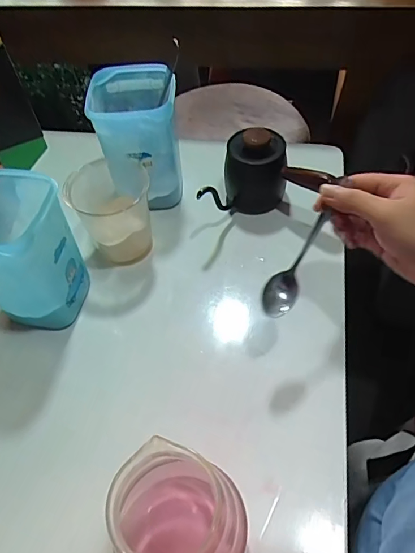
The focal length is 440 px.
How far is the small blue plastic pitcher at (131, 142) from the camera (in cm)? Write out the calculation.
Opposite edges: (139, 64), (150, 209)
True size: about 18.3 cm
Size in the image = sqrt((150 - 139)^2 + (209 - 64)^2) = 145 px
Distance = focal length * true size / size in the image = 440 * 18.3 / 145 = 55.5 cm
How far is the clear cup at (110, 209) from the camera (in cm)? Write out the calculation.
Opposite edges: (105, 160), (106, 259)
True size: about 11.6 cm
Size in the image = sqrt((106 - 105)^2 + (259 - 160)^2) = 99 px
Distance = focal length * true size / size in the image = 440 * 11.6 / 99 = 51.6 cm
